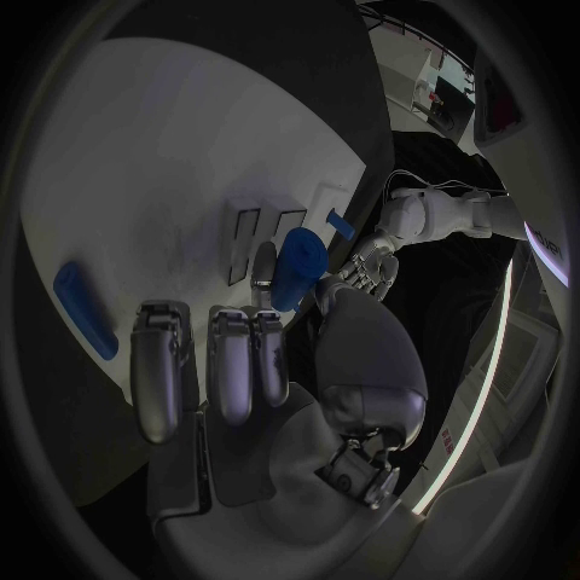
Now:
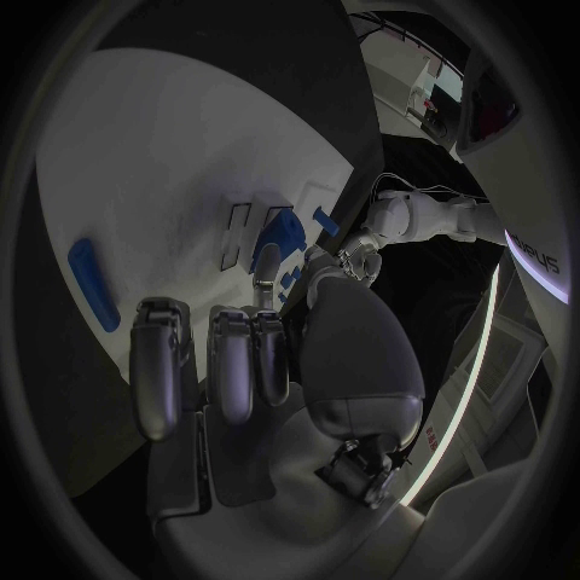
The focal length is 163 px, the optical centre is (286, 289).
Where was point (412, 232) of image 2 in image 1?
[429, 231]
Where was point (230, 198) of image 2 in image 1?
[235, 204]
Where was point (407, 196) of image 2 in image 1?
[422, 193]
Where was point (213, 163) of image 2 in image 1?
[214, 165]
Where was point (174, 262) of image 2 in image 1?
[176, 279]
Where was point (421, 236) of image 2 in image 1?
[437, 234]
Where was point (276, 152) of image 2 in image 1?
[285, 151]
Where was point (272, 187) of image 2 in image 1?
[283, 190]
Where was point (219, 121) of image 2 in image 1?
[218, 115]
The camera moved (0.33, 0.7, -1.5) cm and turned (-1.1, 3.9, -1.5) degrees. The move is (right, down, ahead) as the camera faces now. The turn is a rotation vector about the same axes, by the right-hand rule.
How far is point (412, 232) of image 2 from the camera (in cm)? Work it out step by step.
Match in image 1: (429, 231)
Lens distortion: too large to triangulate
Depth ≈ 32.1 cm
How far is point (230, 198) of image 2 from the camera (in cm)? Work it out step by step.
Match in image 1: (235, 204)
Lens distortion: too large to triangulate
Depth ≈ 10.8 cm
